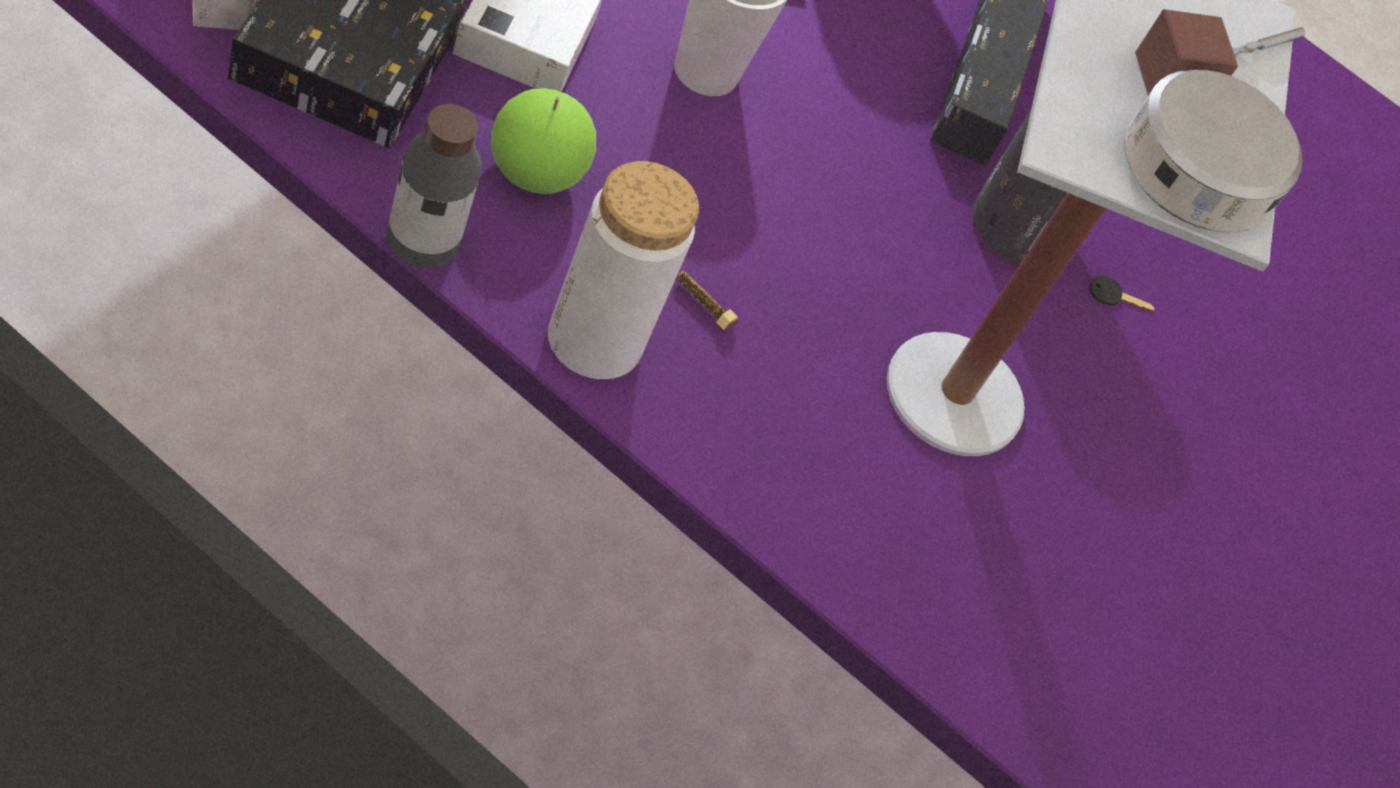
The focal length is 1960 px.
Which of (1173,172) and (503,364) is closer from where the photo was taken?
(1173,172)

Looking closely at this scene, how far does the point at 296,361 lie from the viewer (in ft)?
6.59

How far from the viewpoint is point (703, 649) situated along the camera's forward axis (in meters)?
1.95

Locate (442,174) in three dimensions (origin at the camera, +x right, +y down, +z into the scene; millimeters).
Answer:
(-153, -130, 1161)

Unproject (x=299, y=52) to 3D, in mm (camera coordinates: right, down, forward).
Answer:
(-255, -217, 1246)

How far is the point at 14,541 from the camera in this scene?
1.03 metres

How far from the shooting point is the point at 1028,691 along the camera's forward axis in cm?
117.6

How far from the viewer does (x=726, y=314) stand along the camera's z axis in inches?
49.52

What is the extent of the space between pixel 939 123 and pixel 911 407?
0.811 feet

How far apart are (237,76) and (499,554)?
782 mm

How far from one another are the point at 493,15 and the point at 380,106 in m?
0.12

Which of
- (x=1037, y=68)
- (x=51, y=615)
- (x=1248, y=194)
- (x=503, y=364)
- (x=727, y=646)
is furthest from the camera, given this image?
(x=727, y=646)

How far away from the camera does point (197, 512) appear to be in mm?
896

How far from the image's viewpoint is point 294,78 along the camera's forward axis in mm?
1249

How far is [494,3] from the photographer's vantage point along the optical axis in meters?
1.33

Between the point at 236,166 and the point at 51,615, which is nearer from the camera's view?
the point at 51,615

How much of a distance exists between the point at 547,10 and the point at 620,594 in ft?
2.55
